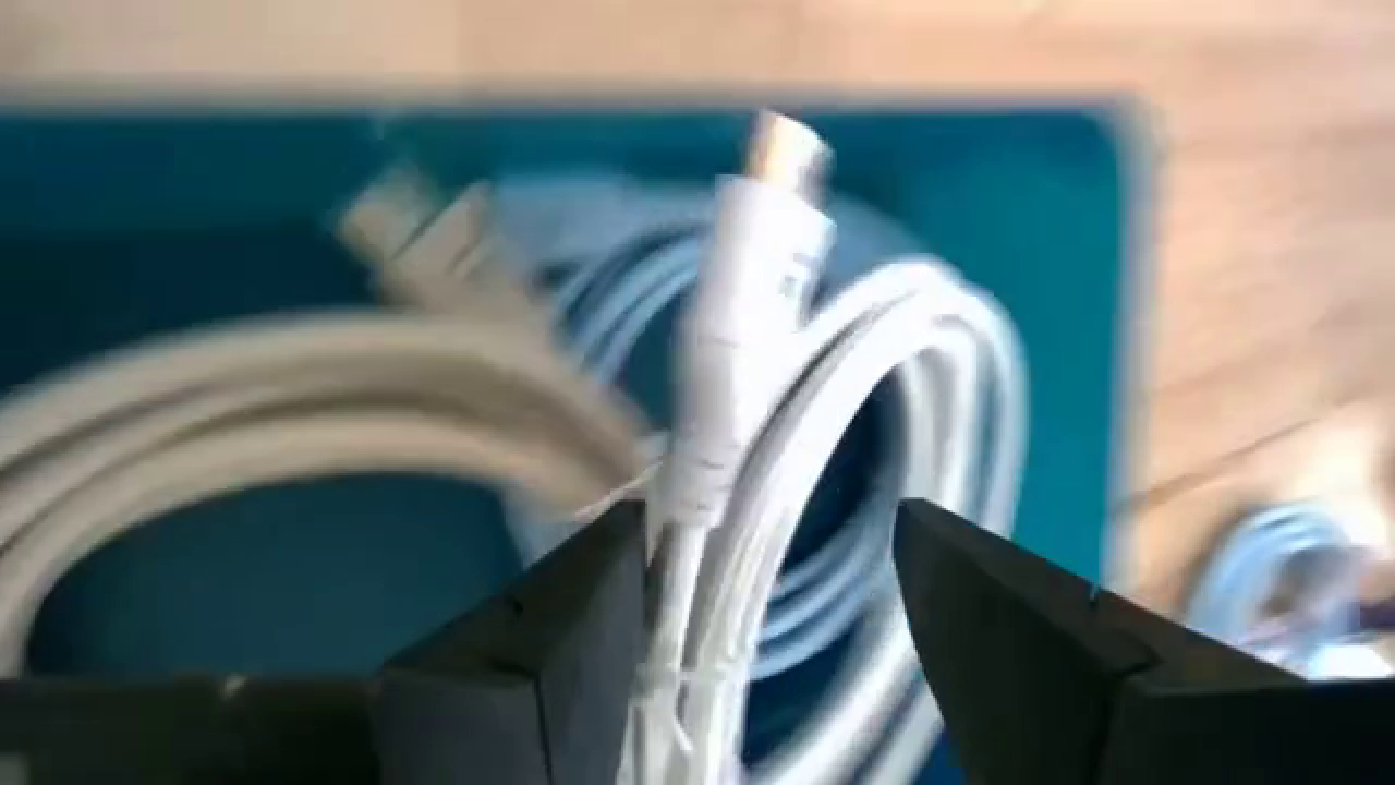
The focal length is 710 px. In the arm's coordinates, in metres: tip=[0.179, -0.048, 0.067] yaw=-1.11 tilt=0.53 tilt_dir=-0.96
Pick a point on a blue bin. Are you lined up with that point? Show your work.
Blue bin: at (166, 203)
Spot straight below the gripper: (624, 429)
Error right in the picture ≈ -0.078 m
Error up in the picture ≈ 0.049 m
Picture right, in the arm's axes = (cos(yaw), sin(yaw)) = (cos(-1.11), sin(-1.11)) = (0.445, -0.896)
Picture up, in the arm's axes = (-sin(yaw), cos(yaw)) = (0.896, 0.445)
Move = error right × picture right + error up × picture up = -0.078 × (0.445, -0.896) + 0.049 × (0.896, 0.445) = (0.009, 0.092) m
New position = tip + move = (0.179, -0.048) + (0.009, 0.092) = (0.188, 0.044) m
Length of the move = √(0.009² + 0.092²) = 0.092 m
Lined up (within 0.02 m)? 0.092 ≥ 0.02, so no
